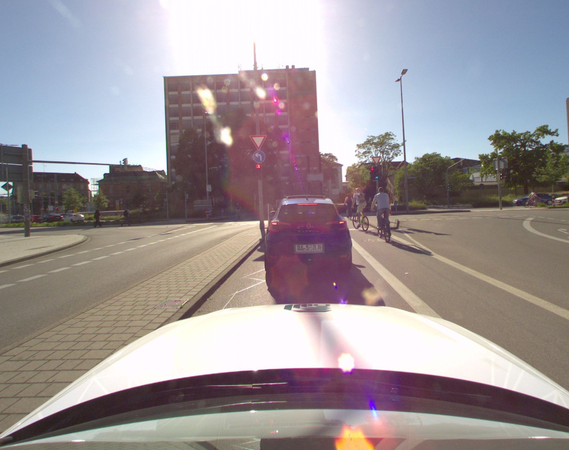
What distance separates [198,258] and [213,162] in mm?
47391

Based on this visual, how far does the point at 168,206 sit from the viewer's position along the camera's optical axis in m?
69.3

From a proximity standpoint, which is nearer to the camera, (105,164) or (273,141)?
(105,164)

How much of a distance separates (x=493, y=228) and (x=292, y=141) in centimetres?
7065

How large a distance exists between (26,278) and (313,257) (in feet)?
21.7

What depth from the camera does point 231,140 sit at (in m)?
50.5

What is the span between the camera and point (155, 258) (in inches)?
331

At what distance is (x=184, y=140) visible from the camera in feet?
168

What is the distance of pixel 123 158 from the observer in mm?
27653

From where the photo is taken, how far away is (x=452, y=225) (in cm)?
1318

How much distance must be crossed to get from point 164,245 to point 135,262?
117 inches

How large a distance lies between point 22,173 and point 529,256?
27.7 meters

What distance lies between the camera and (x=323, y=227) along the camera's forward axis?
5.44 metres

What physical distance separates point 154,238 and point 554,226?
58.7ft

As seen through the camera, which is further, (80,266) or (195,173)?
(195,173)

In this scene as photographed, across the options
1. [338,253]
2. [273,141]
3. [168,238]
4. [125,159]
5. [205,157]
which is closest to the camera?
[338,253]

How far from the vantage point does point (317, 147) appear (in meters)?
77.7

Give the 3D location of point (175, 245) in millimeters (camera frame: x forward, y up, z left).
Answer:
(10553, -683, 3865)

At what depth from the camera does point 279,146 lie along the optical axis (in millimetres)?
54936

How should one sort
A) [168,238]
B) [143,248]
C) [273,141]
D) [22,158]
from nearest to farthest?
1. [143,248]
2. [168,238]
3. [22,158]
4. [273,141]

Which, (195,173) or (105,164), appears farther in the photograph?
(195,173)

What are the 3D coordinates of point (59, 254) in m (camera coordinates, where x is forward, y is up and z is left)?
(10.85, -0.98, 8.00)

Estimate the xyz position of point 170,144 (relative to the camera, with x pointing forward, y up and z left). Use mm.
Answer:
(80202, 22445, 31905)
